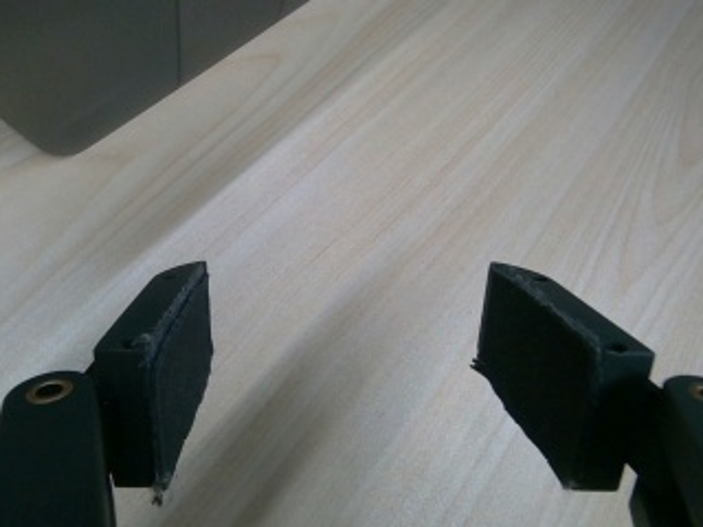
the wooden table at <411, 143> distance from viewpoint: 19.9 centimeters.
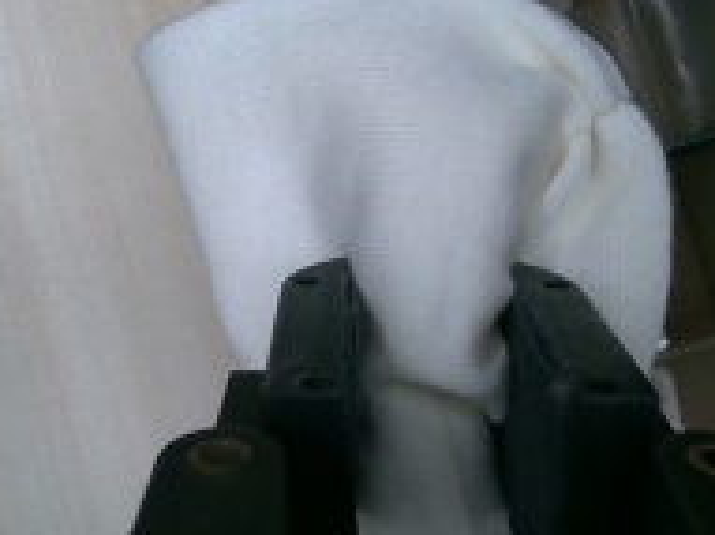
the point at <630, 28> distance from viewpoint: 23.1 centimeters.
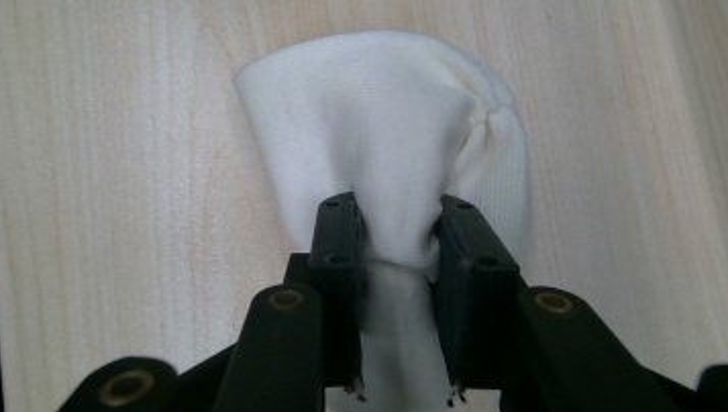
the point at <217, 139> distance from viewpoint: 12.7 centimeters.
